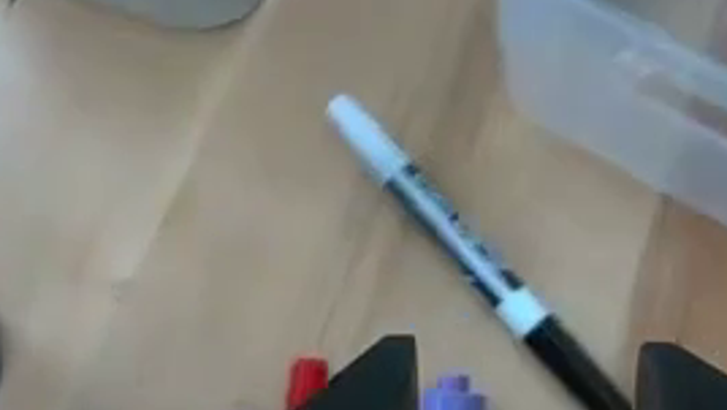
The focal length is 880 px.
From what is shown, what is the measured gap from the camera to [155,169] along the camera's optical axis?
269 mm

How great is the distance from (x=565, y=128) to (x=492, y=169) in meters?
0.025

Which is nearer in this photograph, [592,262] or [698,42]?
[592,262]

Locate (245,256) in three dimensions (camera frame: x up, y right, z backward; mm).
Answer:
(-15, -33, -258)

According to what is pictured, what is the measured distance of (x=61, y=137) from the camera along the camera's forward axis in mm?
274

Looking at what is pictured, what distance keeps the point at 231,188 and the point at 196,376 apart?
0.182 feet

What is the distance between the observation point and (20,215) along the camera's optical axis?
0.266 meters

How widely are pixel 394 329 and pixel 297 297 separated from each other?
0.096 feet

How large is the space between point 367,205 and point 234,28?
0.073m

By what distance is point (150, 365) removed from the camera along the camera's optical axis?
249 mm

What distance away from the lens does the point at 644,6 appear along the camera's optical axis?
27.9cm

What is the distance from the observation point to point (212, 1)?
0.268m

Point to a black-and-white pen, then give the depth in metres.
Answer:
[473, 267], 0.244 metres

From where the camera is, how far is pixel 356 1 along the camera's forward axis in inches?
11.24

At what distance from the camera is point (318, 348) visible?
24.8 cm

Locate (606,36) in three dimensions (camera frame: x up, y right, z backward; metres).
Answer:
(0.038, 0.056, -0.197)
